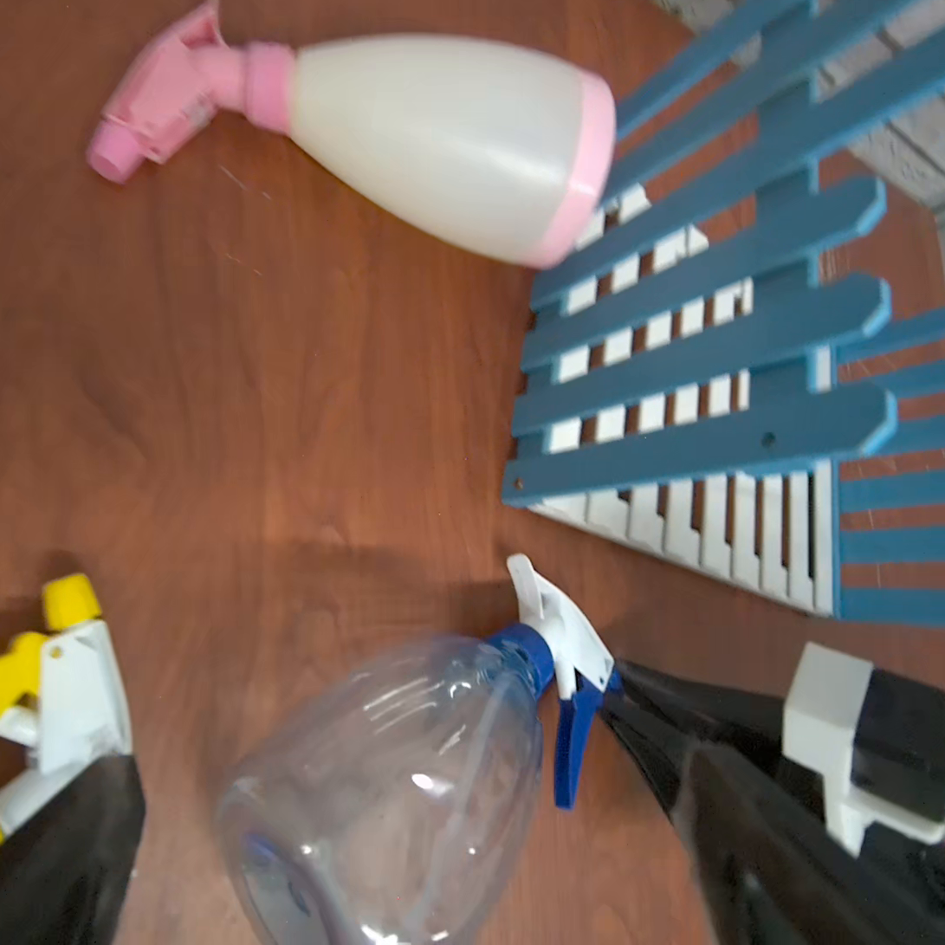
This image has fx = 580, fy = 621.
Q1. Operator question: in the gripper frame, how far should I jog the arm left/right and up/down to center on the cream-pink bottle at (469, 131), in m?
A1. Move 0.021 meters right and 0.087 meters up.

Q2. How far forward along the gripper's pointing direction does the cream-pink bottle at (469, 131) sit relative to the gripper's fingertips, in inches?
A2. That'd be 8.2 inches.

